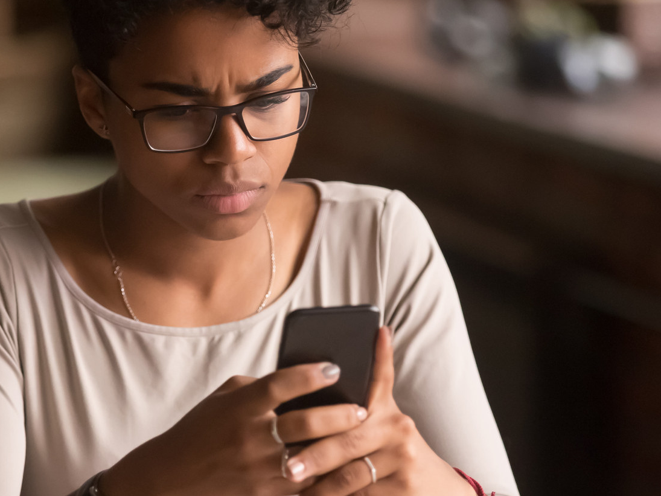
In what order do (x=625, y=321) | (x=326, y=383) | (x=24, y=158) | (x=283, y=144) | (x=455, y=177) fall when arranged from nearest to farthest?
(x=326, y=383), (x=283, y=144), (x=625, y=321), (x=455, y=177), (x=24, y=158)

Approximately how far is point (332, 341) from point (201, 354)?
26.3 inches

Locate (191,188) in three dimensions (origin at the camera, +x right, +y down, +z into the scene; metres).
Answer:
(-0.11, -0.05, 2.34)

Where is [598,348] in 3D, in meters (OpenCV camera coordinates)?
(0.44, 0.16, 4.76)

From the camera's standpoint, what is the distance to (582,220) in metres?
4.76

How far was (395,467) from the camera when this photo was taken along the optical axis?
2.06 m

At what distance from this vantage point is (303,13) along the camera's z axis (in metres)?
2.32

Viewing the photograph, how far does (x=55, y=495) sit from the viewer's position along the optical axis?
2.54m

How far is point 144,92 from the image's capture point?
2.31 m

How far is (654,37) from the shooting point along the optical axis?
5.49 m

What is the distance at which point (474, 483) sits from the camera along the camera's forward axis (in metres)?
2.29

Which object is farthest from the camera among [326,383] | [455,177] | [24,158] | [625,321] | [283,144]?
[24,158]

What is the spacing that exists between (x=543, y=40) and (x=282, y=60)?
9.96ft

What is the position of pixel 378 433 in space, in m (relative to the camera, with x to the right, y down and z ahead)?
(0.03, 0.13, 2.02)

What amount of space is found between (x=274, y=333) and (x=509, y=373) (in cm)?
233

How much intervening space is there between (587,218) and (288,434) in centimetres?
281

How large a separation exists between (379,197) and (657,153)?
1651mm

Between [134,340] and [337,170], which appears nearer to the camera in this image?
[134,340]

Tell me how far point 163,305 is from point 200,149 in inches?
13.3

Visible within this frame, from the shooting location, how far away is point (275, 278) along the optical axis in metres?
2.66

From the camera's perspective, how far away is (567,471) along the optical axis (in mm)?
4786

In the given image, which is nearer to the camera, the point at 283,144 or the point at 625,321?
the point at 283,144

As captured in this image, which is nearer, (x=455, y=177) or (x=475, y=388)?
(x=475, y=388)
